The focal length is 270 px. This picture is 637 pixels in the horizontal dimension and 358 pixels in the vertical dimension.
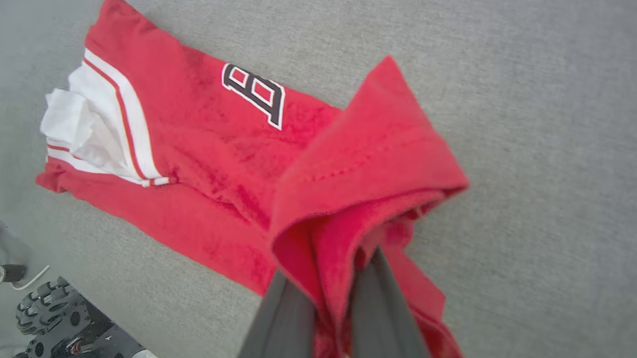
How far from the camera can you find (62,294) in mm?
472

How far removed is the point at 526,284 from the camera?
0.140 m

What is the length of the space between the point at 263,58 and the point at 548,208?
215mm

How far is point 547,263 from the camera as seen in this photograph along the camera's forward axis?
5.47 inches

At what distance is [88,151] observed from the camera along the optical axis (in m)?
0.205

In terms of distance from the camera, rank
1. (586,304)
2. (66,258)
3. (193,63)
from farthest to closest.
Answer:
(66,258) → (193,63) → (586,304)

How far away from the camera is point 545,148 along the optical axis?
14.9cm

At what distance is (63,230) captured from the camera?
0.254m

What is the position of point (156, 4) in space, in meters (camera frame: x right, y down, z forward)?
(-0.161, -0.174, 0.266)

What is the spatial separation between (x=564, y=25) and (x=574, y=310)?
0.174 meters

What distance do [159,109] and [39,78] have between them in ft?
0.718

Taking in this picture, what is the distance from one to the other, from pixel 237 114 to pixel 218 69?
0.044 m

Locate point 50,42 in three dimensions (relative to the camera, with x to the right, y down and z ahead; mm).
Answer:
(-313, -159, 308)

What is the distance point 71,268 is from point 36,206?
0.082 m

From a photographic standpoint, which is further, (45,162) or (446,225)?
(45,162)

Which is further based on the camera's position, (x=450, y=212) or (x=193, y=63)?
(x=193, y=63)

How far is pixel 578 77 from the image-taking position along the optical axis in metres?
0.152

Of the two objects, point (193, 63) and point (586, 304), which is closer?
point (586, 304)

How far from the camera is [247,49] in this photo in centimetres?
21.9

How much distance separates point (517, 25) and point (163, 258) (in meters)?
0.302

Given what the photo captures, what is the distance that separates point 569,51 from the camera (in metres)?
0.157

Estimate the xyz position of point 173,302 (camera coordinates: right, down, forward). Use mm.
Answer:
(-109, 93, 206)

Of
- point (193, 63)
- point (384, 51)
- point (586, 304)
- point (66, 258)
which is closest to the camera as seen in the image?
point (586, 304)
